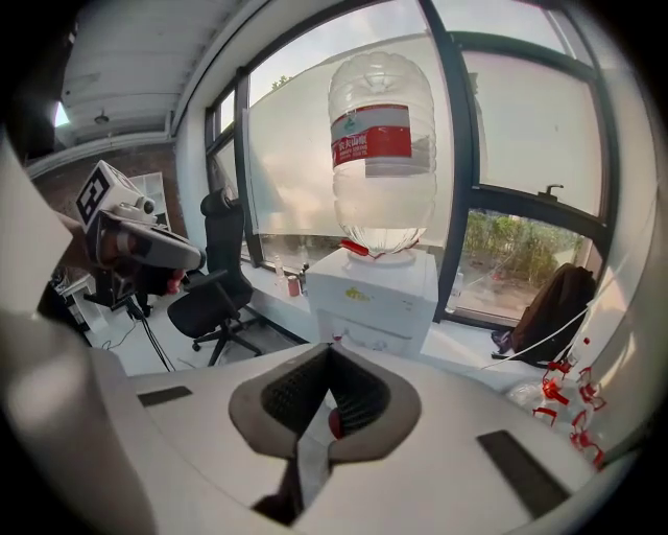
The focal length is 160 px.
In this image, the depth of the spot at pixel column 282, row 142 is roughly 1027 mm.
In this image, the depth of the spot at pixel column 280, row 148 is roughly 1058 mm.
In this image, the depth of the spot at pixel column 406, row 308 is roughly 278 mm.
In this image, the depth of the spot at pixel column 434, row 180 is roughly 270 mm.
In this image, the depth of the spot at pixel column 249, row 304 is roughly 1452 mm.
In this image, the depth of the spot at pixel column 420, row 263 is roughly 364 mm.
